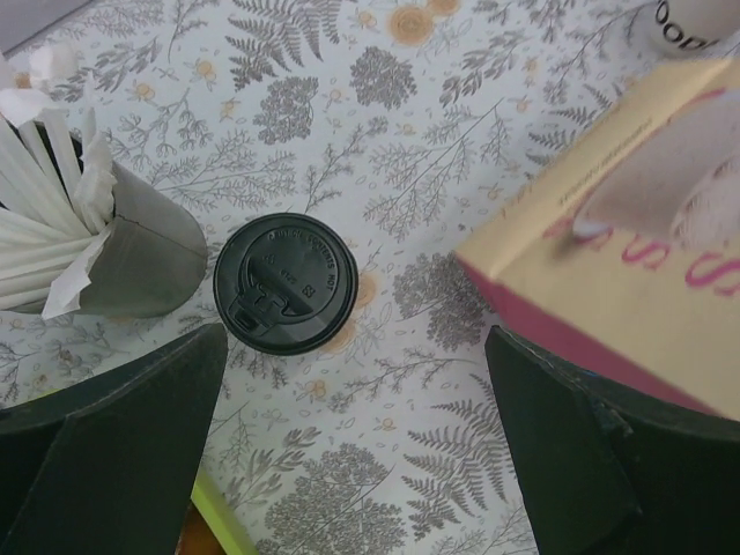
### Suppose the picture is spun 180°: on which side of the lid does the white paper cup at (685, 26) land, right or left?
left

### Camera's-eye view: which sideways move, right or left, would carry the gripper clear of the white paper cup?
left

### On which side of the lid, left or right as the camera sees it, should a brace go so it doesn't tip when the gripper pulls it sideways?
right

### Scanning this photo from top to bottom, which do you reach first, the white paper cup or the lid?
the white paper cup

